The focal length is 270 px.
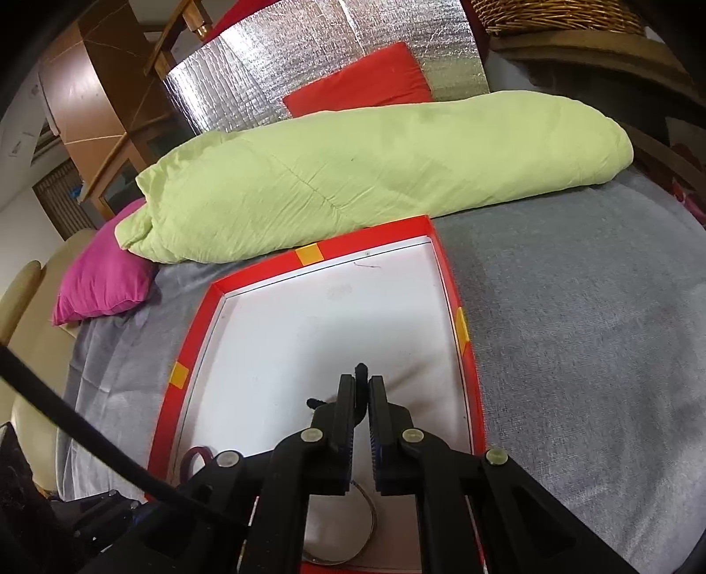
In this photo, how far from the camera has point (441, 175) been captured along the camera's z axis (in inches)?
9.65

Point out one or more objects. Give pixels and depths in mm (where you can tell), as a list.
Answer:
- box (179, 374): 233 mm
- cord (362, 374)

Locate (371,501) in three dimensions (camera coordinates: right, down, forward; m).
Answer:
(0.008, 0.105, 0.124)

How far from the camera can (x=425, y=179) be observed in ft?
0.83

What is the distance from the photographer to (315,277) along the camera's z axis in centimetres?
27.1

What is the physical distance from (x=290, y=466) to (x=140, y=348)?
492 mm

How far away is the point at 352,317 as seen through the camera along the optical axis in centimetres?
22.0

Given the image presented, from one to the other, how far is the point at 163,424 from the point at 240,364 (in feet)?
0.34

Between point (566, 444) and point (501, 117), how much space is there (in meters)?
0.31

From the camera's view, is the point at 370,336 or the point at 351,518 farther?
the point at 370,336

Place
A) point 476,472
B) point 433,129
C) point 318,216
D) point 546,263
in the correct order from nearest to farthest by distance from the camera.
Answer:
point 476,472, point 546,263, point 433,129, point 318,216

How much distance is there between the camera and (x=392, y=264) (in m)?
0.24

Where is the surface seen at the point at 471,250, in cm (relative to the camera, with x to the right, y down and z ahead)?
(10.4, -5.6, 22.9)

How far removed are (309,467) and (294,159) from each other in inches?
12.05

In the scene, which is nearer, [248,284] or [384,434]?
[384,434]

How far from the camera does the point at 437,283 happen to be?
21.0 centimetres

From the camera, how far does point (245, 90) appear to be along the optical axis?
60.4 cm

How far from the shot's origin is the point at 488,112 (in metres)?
0.22
